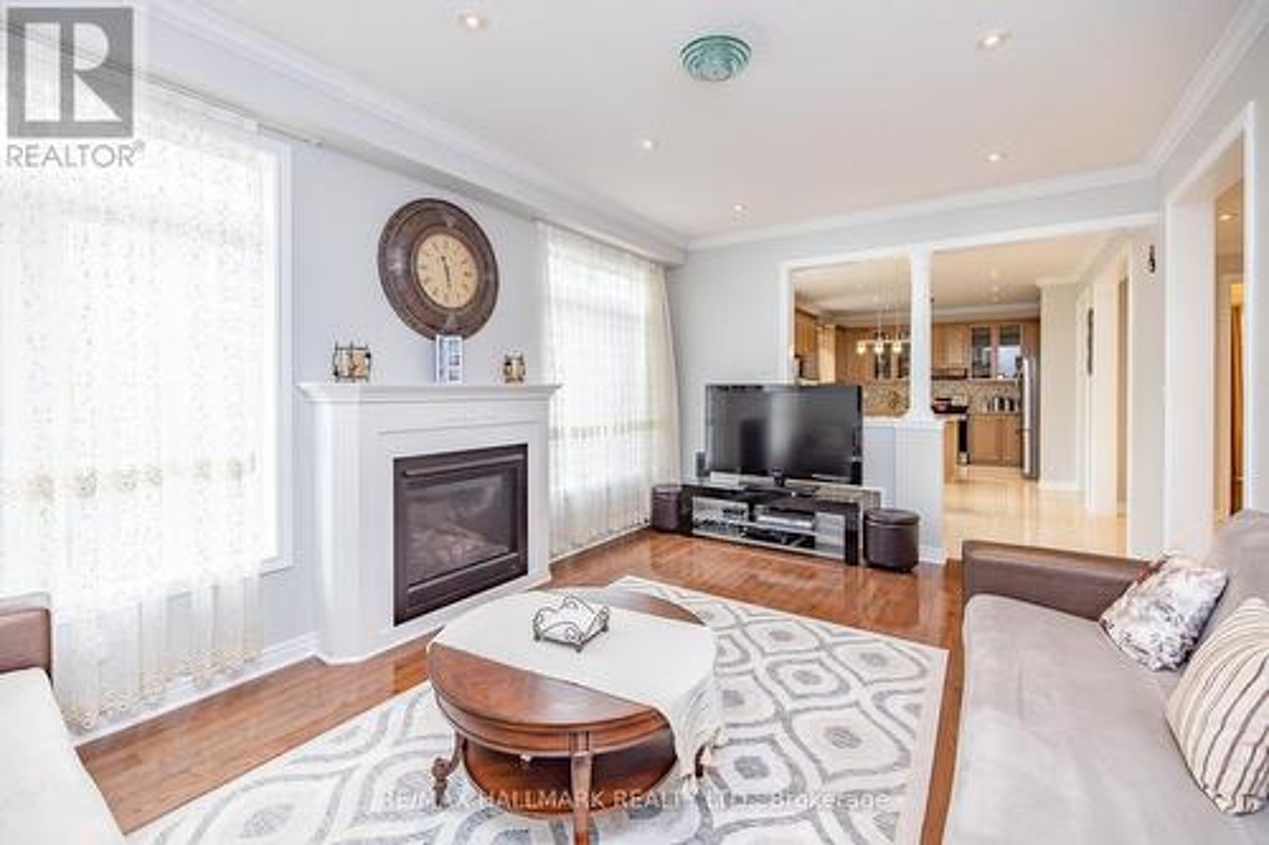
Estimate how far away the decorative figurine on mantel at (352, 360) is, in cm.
290.0
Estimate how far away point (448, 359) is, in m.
3.411
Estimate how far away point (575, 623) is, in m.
1.947
